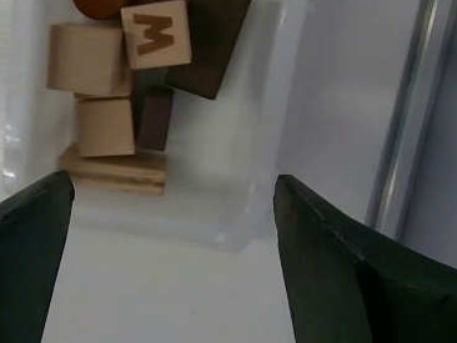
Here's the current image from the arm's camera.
Would the centre of the photo get closer to the dark letter if the dark letter were nudged slightly rightward? Format: JSON
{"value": "yes"}

Is it accurate to tell a viewer of this photo that the flat dark block at <210, 38> sits on the right side of the wood blocks? Format: JSON
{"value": "yes"}

If the gripper were directly over the flat dark block at <210, 38> but should be over the wood blocks, which way should it shift to correct the error, right or left? Format: JSON
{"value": "left"}

